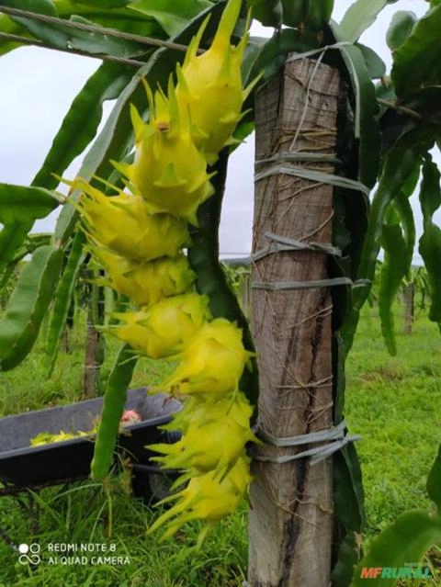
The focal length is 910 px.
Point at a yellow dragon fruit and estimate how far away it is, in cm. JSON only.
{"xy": [167, 160], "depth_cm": 92.7}
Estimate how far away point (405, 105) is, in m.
1.099
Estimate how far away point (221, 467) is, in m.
0.976
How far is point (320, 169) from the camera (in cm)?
106.6
